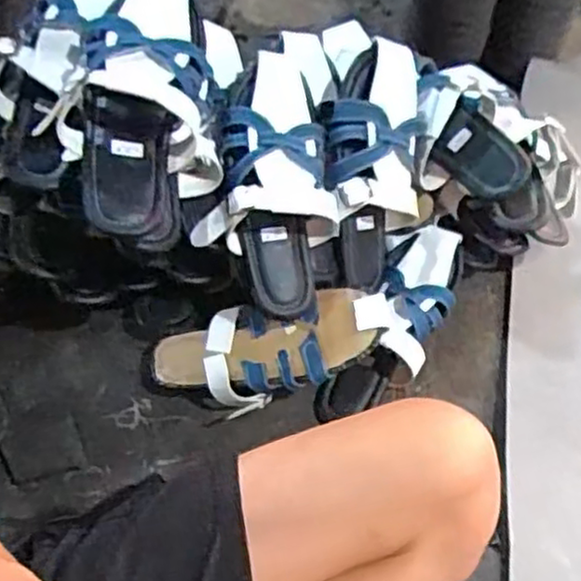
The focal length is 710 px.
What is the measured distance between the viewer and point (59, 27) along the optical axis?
66.3cm

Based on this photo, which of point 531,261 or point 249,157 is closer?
point 249,157

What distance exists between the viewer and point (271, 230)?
26.56 inches

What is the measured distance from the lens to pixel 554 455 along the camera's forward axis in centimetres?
68.5

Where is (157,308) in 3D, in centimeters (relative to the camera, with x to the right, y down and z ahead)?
(-14.1, 2.5, 77.1)

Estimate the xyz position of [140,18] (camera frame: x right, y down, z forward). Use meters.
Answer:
(-0.130, -0.231, 0.680)

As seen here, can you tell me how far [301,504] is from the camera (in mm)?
443

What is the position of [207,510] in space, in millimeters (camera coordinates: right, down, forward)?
(-55, 149, 458)

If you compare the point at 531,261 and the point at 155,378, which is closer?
the point at 155,378

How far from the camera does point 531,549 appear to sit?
0.615 m

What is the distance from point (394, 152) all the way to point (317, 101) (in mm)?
97

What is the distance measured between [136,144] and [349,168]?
0.206 m

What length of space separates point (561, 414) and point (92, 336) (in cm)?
50.2

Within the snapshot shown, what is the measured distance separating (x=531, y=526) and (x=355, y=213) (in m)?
0.341

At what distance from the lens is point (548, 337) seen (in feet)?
2.538

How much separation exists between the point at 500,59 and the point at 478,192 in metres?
0.291

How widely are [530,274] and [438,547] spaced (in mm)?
439

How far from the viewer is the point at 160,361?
28.11 inches

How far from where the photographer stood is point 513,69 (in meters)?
0.940

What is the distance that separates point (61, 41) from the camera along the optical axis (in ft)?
2.161
